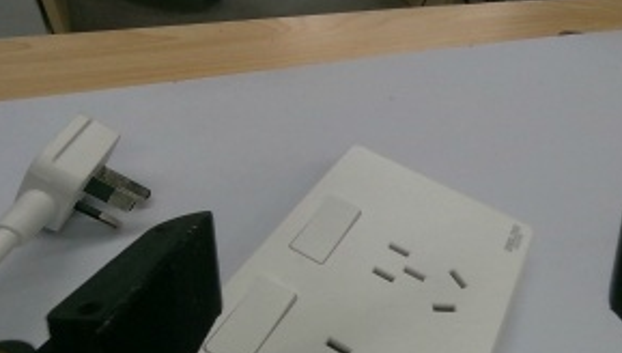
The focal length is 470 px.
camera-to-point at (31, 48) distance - 0.31 metres
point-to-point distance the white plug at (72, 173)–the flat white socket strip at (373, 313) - 0.11 metres
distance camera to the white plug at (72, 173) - 0.17 metres
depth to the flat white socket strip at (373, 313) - 0.15 metres
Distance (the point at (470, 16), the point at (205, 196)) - 0.32 metres
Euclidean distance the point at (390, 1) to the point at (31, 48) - 1.65 metres
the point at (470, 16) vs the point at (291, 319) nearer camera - the point at (291, 319)
